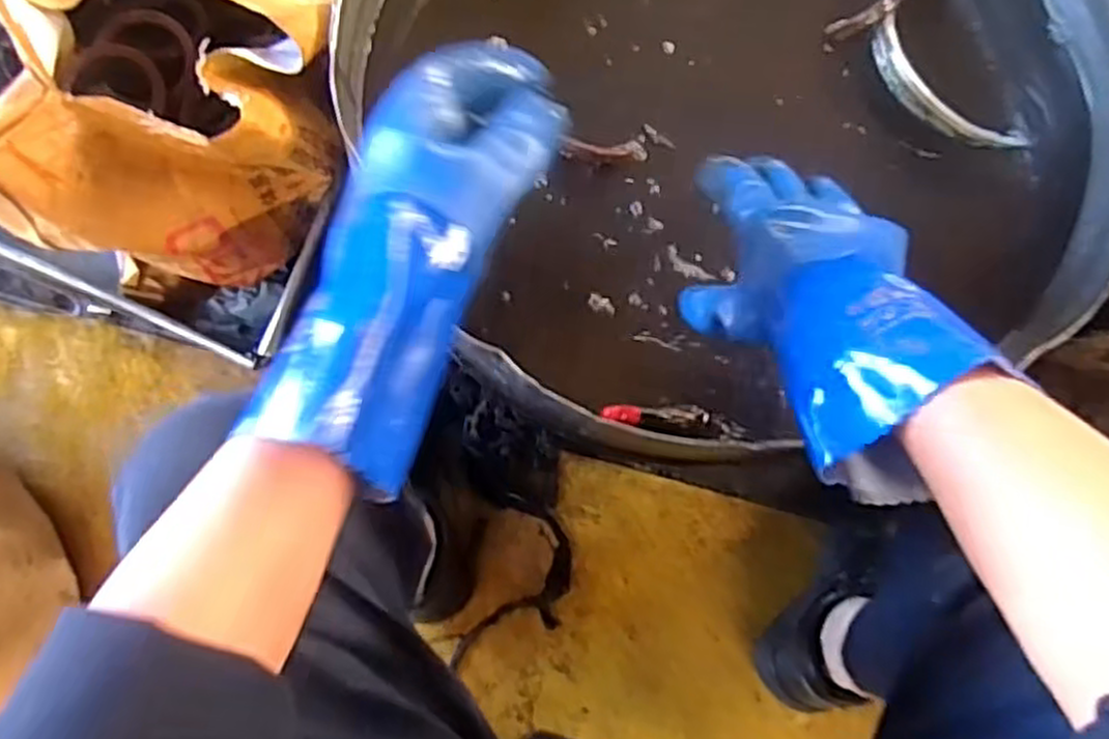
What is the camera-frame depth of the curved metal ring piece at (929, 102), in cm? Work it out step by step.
Edge pixels: (882, 18), (1022, 150)
Real size parallel to the image plane ≈ 14.7 cm
Size in the image = sqrt((1022 - 882)^2 + (150 - 18)^2) = 192 px
Focal length ≈ 790 px
Distance from the camera = focal length * real size / size in the image = 790 * 14.7 / 192 = 60.5 cm
